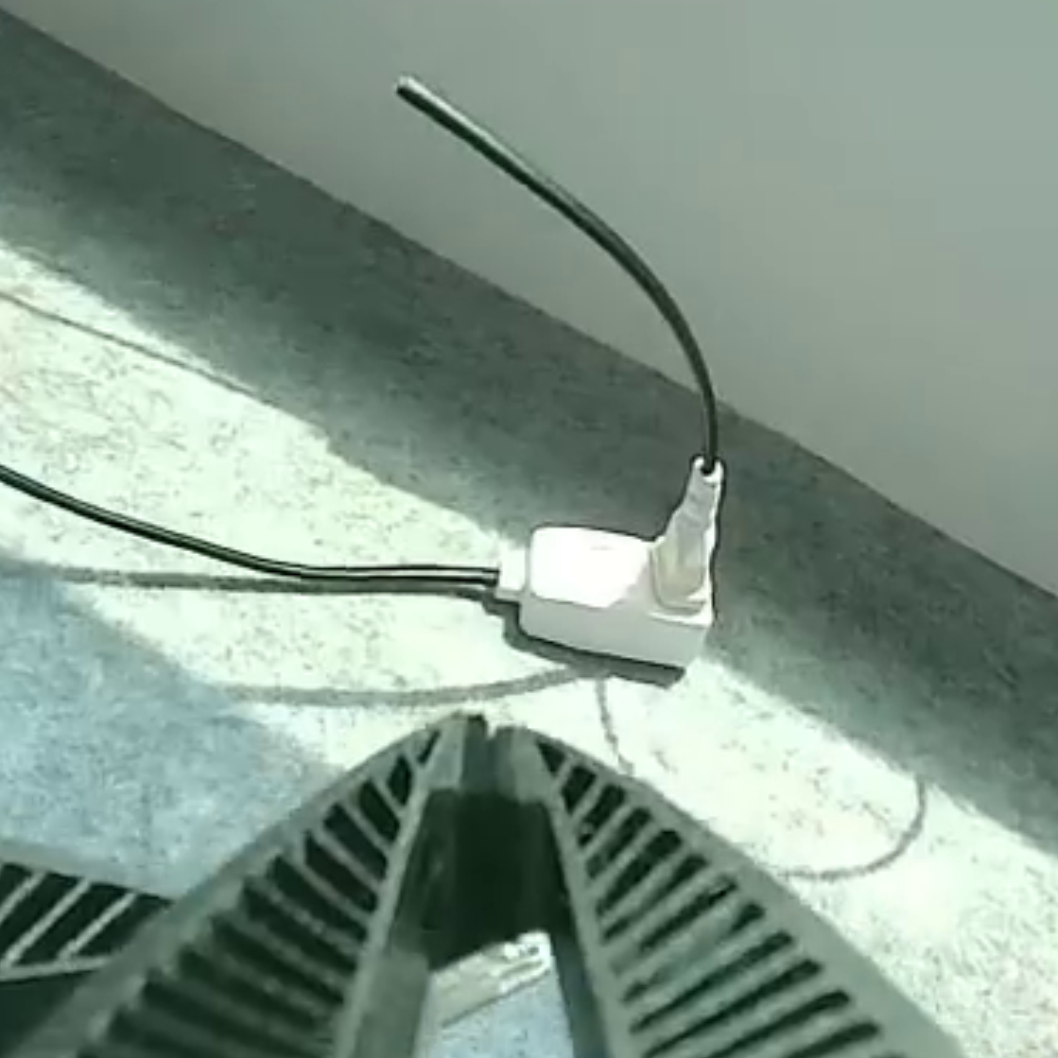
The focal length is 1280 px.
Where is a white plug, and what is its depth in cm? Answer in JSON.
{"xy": [614, 594], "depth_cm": 32.6}
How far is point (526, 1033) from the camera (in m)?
0.25
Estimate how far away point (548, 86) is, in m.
0.42
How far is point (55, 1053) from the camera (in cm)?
7.8
